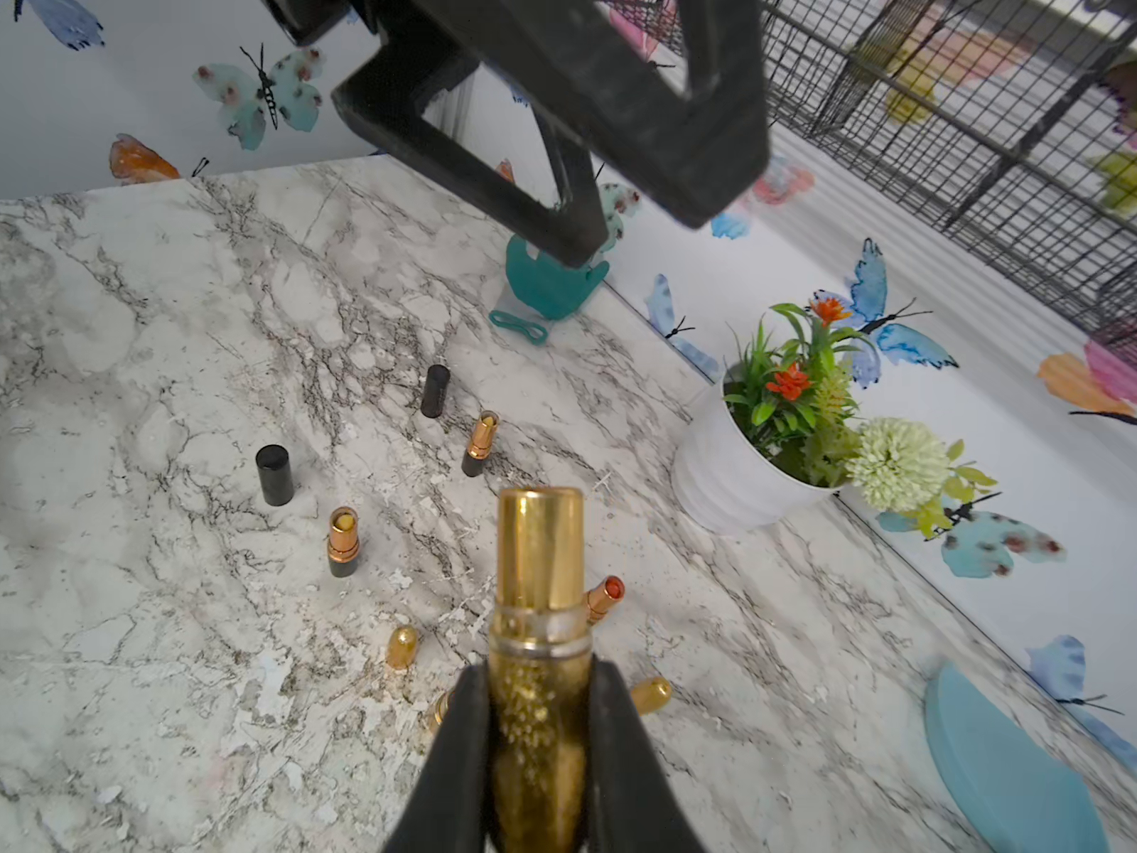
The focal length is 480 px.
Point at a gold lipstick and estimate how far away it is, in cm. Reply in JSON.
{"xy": [539, 626], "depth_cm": 7.9}
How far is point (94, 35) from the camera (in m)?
0.444
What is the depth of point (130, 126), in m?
0.502
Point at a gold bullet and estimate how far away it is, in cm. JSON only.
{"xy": [402, 647], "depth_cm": 29.1}
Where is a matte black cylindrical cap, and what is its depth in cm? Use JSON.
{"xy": [274, 460], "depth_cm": 31.6}
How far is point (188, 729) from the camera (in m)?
0.261
